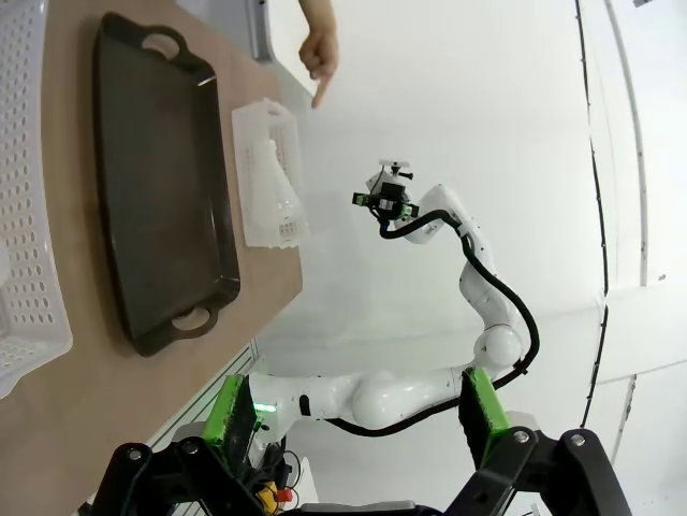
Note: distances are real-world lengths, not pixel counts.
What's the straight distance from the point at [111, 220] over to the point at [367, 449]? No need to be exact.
~188 cm
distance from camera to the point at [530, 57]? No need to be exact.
~139 cm
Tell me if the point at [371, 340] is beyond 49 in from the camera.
yes
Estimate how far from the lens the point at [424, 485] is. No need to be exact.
~191 cm
